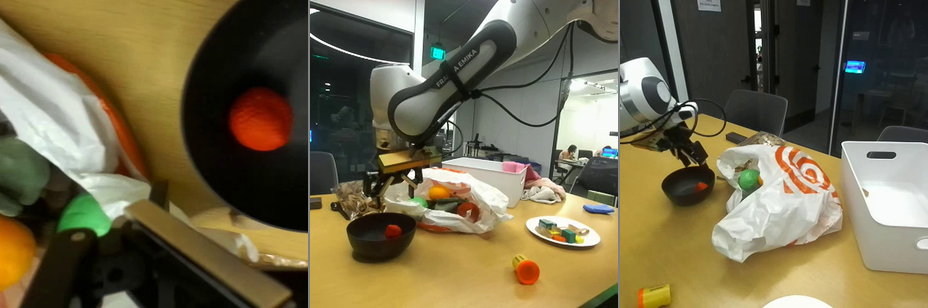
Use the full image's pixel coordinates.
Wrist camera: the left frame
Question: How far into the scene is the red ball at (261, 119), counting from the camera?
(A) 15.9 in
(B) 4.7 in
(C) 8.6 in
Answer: C

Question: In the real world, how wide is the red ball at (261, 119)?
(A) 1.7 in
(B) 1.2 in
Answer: A

